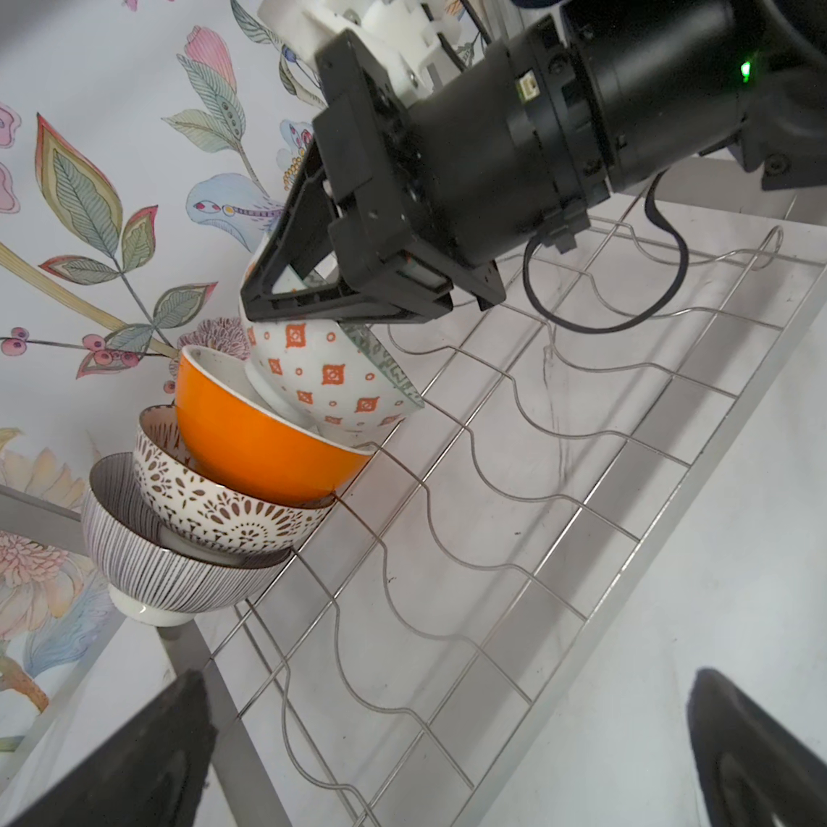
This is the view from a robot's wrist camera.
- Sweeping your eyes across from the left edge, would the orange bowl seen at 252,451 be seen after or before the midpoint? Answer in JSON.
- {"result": "before"}
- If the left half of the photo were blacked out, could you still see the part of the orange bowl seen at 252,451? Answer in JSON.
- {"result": "no"}
